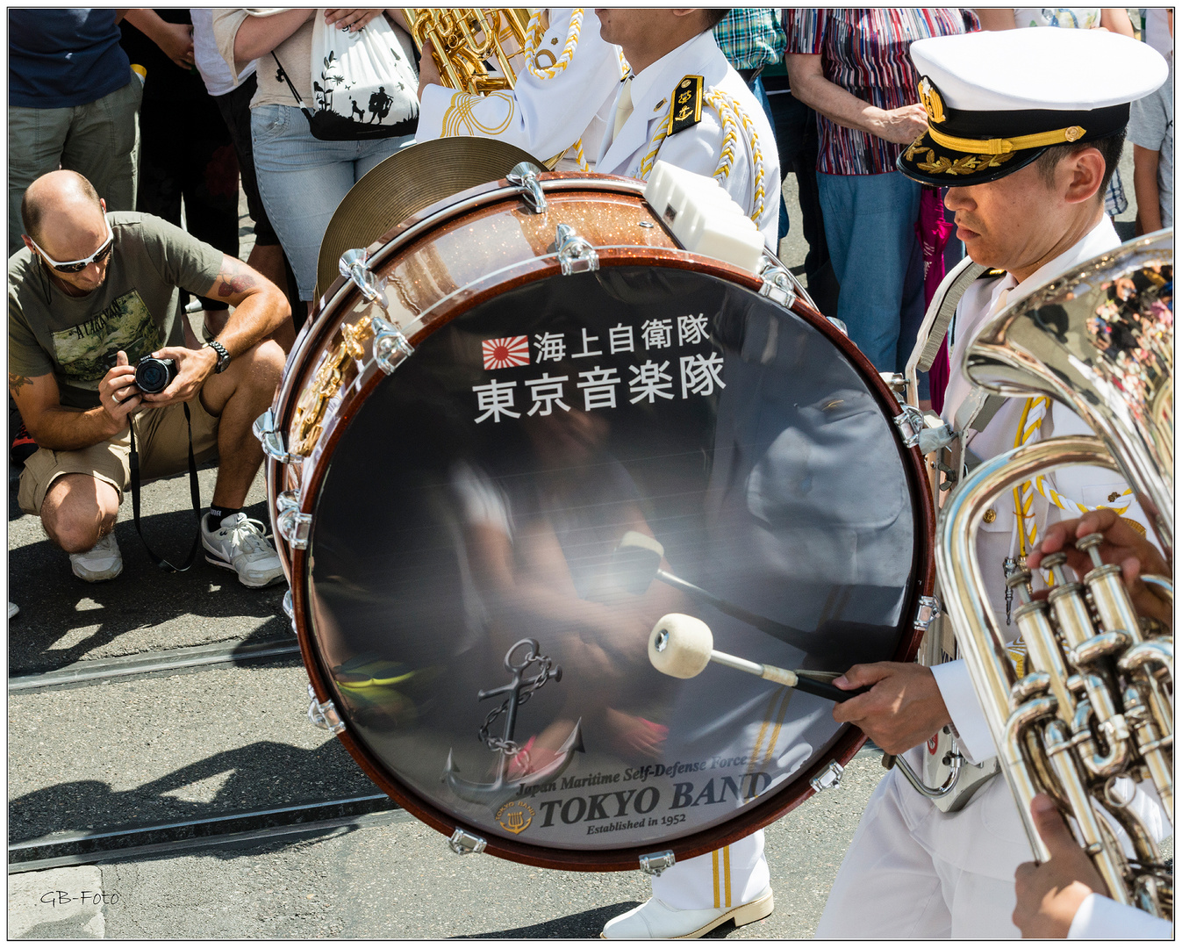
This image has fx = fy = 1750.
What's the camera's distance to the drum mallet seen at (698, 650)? 1.83 m
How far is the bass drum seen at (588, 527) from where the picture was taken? 1.85 m
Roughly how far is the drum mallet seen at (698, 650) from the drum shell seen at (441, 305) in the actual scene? 0.45 m
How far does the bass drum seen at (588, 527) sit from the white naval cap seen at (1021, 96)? 0.62 m
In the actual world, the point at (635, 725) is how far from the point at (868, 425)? 0.41 m
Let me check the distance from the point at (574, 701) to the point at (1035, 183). 0.72 m
